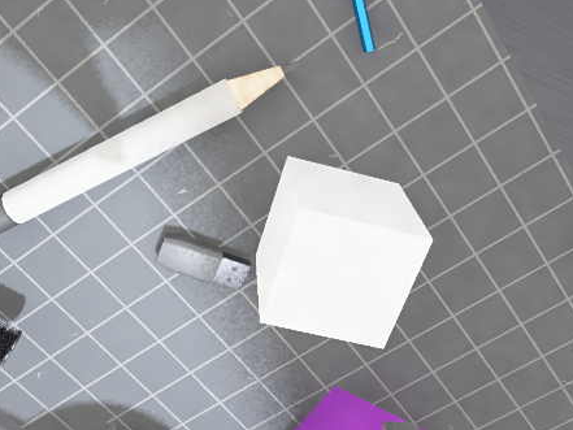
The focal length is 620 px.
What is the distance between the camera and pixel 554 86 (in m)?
0.225

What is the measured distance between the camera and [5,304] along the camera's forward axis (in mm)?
246

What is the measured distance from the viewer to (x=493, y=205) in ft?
0.798

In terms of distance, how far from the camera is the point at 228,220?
0.237 m

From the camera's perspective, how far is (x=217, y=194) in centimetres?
23.2

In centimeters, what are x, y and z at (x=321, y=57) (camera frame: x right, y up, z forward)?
(1.2, 5.4, 21.2)

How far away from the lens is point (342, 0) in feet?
0.670

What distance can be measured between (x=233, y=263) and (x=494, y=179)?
0.104 meters

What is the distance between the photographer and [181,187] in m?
0.229

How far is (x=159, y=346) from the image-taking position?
261 millimetres

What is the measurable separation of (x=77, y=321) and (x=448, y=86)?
6.81 inches

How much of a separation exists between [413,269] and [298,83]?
0.245ft

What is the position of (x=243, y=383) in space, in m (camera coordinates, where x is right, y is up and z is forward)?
(-0.019, -0.075, 0.274)
